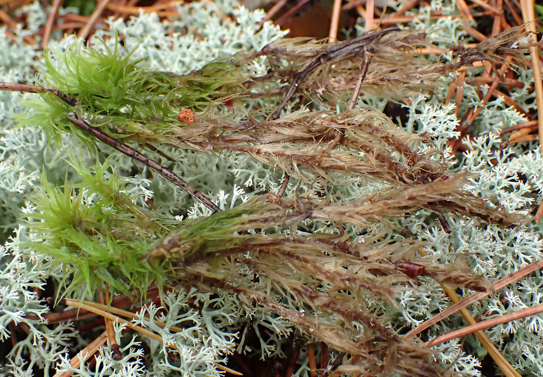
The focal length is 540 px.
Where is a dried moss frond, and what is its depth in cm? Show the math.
Position in the image: (315, 145)
Edges: (133, 126), (439, 156)
Size in pixels = sqrt((439 - 133)^2 + (156 - 126)^2) = 307 px
Physical size ≈ 4.9 cm
Distance from the camera = focal length * physical size / size in pixels = 540 * 4.9 / 307 = 8.6 cm
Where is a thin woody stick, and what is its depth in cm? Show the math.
Position in the image: (144, 162)
Edges: (68, 116), (219, 208)
Size in pixels = sqrt((219 - 68)^2 + (208 - 116)^2) = 177 px
Physical size ≈ 3.0 cm
Distance from the camera = focal length * physical size / size in pixels = 540 * 3.0 / 177 = 9.2 cm
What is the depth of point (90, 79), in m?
0.09
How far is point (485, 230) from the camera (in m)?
0.10
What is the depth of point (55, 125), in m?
0.09
